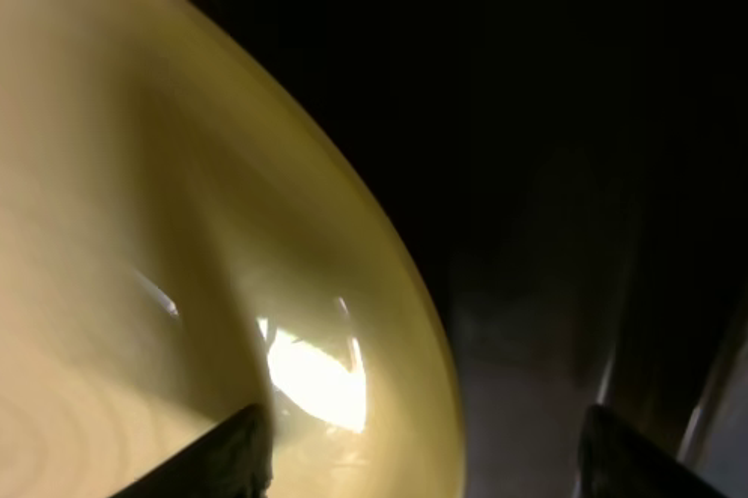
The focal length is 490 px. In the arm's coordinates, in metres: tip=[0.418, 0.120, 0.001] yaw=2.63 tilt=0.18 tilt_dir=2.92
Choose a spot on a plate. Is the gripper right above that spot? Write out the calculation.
Plate: pixel (121, 301)
Spot straight below the gripper: (414, 437)
Offset right in the picture ≈ -0.050 m
Offset up in the picture ≈ 0.032 m
Picture right, in the arm's axes = (cos(yaw), sin(yaw)) = (cos(2.63), sin(2.63)) = (-0.872, 0.490)
Picture up, in the arm's axes = (-sin(yaw), cos(yaw)) = (-0.490, -0.872)
Move = offset right * picture right + offset up * picture up = -0.050 * (-0.872, 0.490) + 0.032 * (-0.490, -0.872) = (0.028, -0.052) m
Goal = tip + move = (0.418, 0.120) + (0.028, -0.052) = (0.446, 0.068) m
Distance to move = sqrt(0.028^2 + (-0.052)^2) = 0.059 m
Lined up (within 0.02 m)? 0.059 >= 0.02, so no
